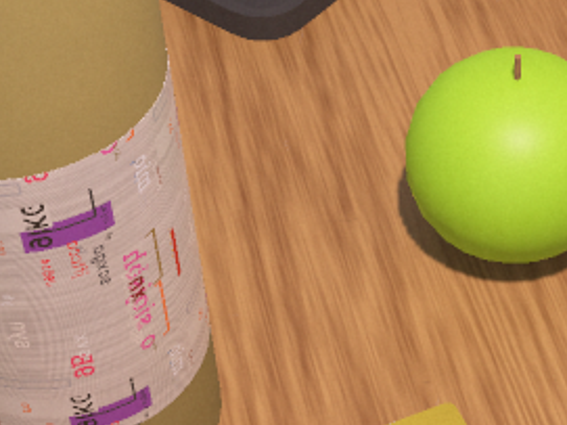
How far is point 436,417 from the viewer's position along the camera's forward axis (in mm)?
571

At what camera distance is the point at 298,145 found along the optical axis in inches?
26.65

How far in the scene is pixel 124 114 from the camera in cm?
45.1

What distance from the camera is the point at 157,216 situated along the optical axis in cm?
48.5

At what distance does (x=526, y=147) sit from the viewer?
1.866ft
